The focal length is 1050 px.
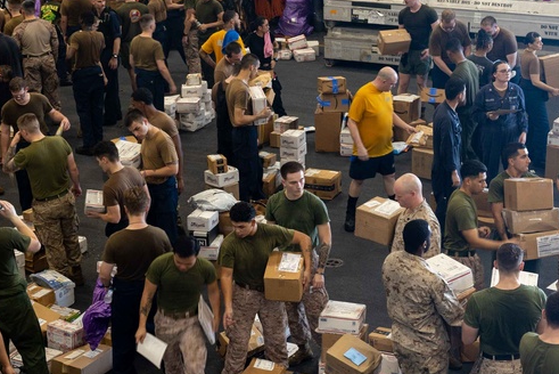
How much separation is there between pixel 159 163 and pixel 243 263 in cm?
228

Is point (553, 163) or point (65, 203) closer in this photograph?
point (65, 203)

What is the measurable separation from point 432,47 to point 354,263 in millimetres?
3981

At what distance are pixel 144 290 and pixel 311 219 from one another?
1448 millimetres

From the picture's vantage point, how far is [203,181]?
1290cm

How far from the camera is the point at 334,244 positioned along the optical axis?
36.3ft

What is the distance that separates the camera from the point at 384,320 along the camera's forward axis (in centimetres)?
938

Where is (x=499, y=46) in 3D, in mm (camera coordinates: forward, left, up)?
(12664, -2652, 1696)

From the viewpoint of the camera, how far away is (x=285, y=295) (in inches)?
303

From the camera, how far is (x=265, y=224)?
26.2 ft

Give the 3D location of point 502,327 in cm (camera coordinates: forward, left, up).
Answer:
(668, -143, -90)

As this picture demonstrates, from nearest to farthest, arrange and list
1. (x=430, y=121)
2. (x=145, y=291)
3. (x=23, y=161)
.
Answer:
(x=145, y=291), (x=23, y=161), (x=430, y=121)

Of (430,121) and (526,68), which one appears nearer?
(526,68)

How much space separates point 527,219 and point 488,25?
14.9 feet

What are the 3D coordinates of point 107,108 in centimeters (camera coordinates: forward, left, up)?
(1522, 249, 113)

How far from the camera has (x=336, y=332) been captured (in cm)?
829

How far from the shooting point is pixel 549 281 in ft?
33.1

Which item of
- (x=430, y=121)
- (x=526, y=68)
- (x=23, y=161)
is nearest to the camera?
(x=23, y=161)

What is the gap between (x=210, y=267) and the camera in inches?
300

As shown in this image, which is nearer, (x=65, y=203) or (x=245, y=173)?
(x=65, y=203)

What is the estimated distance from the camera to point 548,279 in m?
10.1

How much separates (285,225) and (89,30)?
599cm

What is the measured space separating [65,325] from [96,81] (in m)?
5.29
